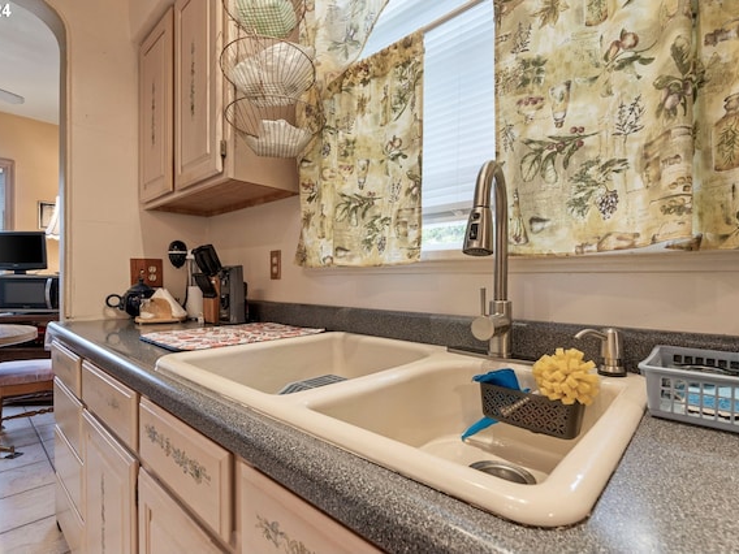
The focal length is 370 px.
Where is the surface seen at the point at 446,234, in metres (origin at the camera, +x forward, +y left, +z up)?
(1.10, -0.23, 0.13)

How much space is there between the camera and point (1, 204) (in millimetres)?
3501

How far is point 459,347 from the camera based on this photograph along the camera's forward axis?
0.92 m

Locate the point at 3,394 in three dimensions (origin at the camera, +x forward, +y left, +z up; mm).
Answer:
(2264, 2227, -715)

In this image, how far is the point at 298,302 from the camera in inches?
56.8

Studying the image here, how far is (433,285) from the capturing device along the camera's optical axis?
1.04 m

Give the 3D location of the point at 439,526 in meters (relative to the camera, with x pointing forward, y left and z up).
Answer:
(0.29, -0.05, -0.19)

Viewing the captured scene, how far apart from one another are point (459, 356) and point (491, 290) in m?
0.19

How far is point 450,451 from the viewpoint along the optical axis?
73 centimetres

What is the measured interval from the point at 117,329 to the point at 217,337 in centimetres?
51

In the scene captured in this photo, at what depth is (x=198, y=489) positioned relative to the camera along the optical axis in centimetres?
60

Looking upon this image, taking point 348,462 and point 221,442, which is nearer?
point 348,462

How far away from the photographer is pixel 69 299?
5.32ft

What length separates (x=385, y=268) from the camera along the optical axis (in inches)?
45.5

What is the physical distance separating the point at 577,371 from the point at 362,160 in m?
0.84

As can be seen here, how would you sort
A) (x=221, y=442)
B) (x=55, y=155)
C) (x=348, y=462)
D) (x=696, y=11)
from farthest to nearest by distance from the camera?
(x=55, y=155), (x=696, y=11), (x=221, y=442), (x=348, y=462)

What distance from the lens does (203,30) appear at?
1.33 meters

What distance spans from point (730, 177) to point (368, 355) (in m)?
0.85

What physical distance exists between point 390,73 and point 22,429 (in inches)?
132

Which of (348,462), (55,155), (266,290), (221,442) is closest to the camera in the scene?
(348,462)

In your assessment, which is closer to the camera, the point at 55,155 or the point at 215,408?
the point at 215,408

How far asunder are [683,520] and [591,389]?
0.96ft

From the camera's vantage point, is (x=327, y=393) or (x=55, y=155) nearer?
(x=327, y=393)
